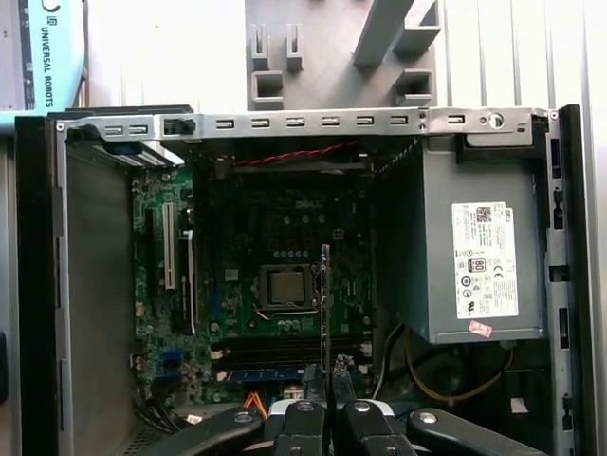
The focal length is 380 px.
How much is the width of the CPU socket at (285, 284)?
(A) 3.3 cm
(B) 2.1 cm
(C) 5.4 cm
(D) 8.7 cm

C

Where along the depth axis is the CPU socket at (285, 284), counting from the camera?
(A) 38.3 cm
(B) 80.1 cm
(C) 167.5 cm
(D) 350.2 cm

A

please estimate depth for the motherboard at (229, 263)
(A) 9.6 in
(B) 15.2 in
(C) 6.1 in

B

